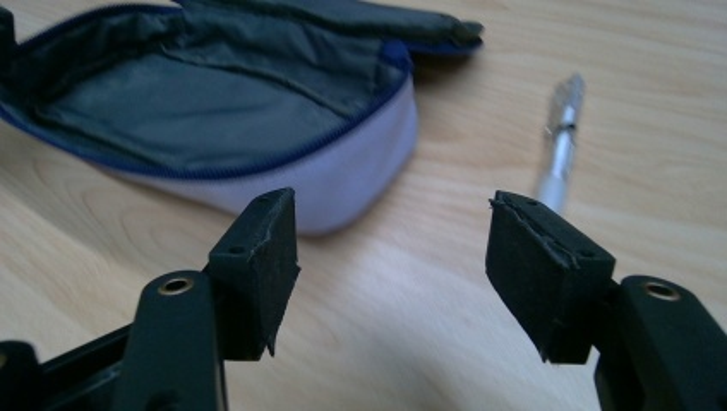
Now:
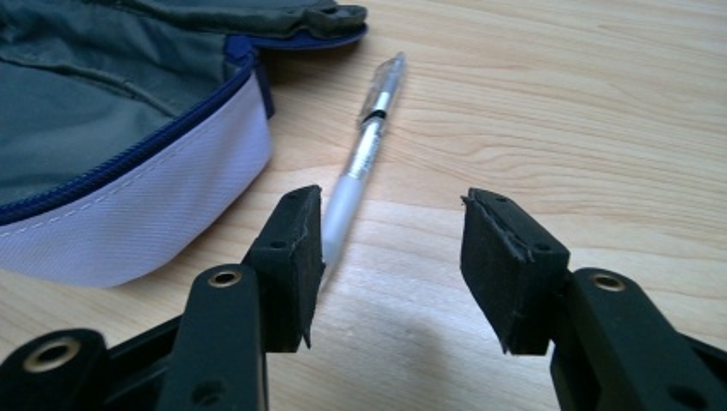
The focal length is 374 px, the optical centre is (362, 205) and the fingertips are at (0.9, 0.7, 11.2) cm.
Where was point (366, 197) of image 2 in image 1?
[567, 198]
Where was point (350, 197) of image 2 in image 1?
[559, 196]
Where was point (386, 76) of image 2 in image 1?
[569, 93]
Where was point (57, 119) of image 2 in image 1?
[233, 107]
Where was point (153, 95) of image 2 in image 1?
[312, 89]
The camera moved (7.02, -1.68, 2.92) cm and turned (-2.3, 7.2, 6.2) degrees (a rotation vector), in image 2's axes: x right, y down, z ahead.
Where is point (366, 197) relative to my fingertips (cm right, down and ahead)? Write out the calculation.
Match in image 1: (567, 198)
Lens distortion: small
Without the rotation = (567, 198) rotated by (2.3, -7.2, -6.2) degrees = (507, 165)
Shift in x = 507 − 366 = 141 px
Pixels from centre = 507 − 362 = 145 px
Depth = (focal length × move right − pixels from centre × move ahead) ÷ shift = (374 × 7.02 − 145 × 2.92) ÷ 141 = (2625.48 − 423.4) ÷ 141 = 2202.08 ÷ 141 = 15.6 cm
Right of the camera = (x − centre x) × depth ÷ focal length = (366 − 362) × 15.6 ÷ 374 = 0.2 cm
Down from the camera = (y − centre y) × depth ÷ focal length = (197 − 205) × 15.6 ÷ 374 = -0.3 cm
From the fingertips = (right, down, depth) − fingertips = (0.2, -0.3, 15.6) − (0.9, 0.7, 11.2) = (-0.7, -1.0, 4.4) cm
Between the fingers? no
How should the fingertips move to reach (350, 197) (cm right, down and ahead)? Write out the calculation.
Match in image 1: (559, 196)
Lens distortion: small
Without the rotation = (559, 196) rotated by (2.3, -7.2, -6.2) degrees = (500, 164)
Shift in x = 500 − 350 = 150 px
Pixels from centre = 500 − 362 = 138 px
Depth = (focal length × move right − pixels from centre × move ahead) ÷ shift = (374 × 7.02 − 138 × 2.92) ÷ 150 = (2625.48 − 402.96) ÷ 150 = 2222.52 ÷ 150 = 14.8 cm
Right of the camera = (x − centre x) × depth ÷ focal length = (350 − 362) × 14.8 ÷ 374 = -0.5 cm
Down from the camera = (y − centre y) × depth ÷ focal length = (197 − 205) × 14.8 ÷ 374 = -0.3 cm
From the fingertips = (right, down, depth) − fingertips = (-0.5, -0.3, 14.8) − (0.9, 0.7, 11.2) = (-1.4, -1.0, 3.6) cm
Between the fingers? no
